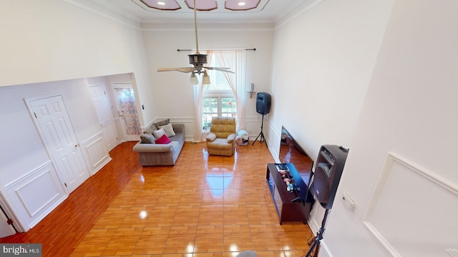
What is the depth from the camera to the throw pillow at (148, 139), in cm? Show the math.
Edge pixels: (140, 138), (155, 138)
Actual size across the view ≈ 36.9 cm
Size in pixels = 155 - 140 = 15 px
Focal length ≈ 170 px
Distance = focal length · actual size / size in pixels = 170 · 36.9 / 15 = 418.2 cm
